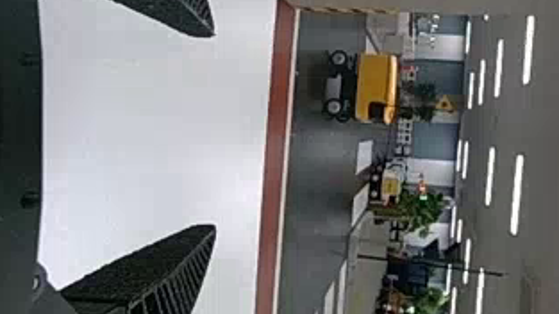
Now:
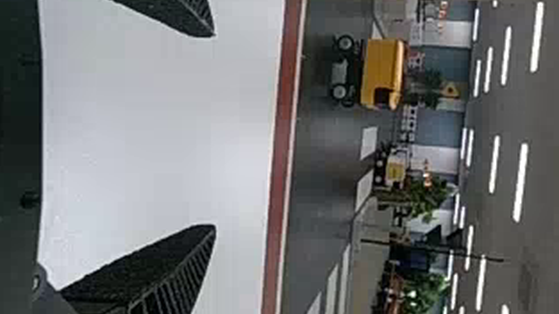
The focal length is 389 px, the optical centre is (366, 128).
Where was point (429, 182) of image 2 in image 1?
[425, 196]
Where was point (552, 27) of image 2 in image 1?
[544, 40]
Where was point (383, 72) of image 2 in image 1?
[377, 86]
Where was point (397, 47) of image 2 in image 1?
[390, 61]
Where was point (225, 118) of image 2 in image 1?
[215, 144]
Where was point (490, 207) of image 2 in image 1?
[487, 220]
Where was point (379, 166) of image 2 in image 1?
[375, 181]
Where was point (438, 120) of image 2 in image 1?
[433, 133]
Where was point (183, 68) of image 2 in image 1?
[169, 95]
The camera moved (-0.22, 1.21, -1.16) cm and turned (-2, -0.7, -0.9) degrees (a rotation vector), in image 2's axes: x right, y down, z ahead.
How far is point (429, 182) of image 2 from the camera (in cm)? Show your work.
Same point in image 1: (425, 196)
Lens distortion: small
With the camera's turn undone = (425, 196) rotated by (2, 0.7, 0.9) degrees = (429, 183)
Parallax in y = 183 - 182 = 1 px, too small to triangulate
Estimated depth: about 974.5 cm
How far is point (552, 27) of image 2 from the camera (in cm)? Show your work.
Same point in image 1: (544, 40)
Lens distortion: small
With the camera's turn undone = (544, 40) rotated by (2, 0.7, 0.9) degrees = (553, 28)
Parallax in x = 553 - 552 = 1 px, too small to triangulate
Estimated depth: about 558.8 cm
